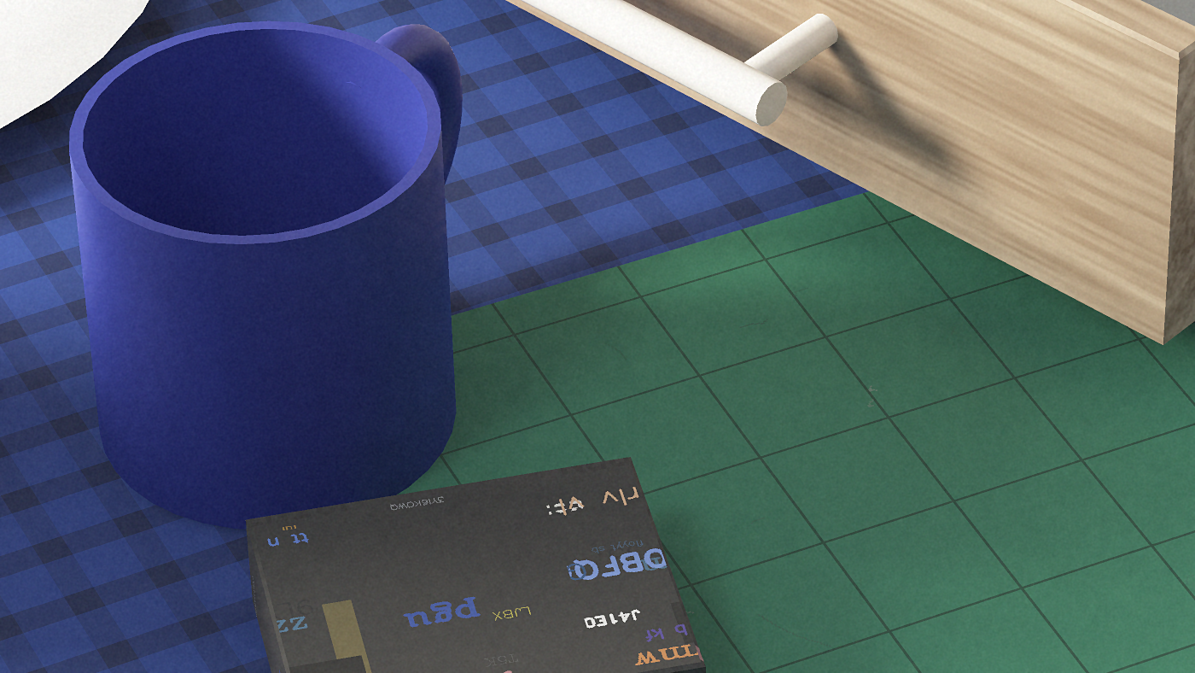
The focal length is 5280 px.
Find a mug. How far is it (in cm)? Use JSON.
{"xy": [278, 319], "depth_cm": 113.8}
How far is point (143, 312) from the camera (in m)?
1.146
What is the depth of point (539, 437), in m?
1.198
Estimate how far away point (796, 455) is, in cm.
119.1
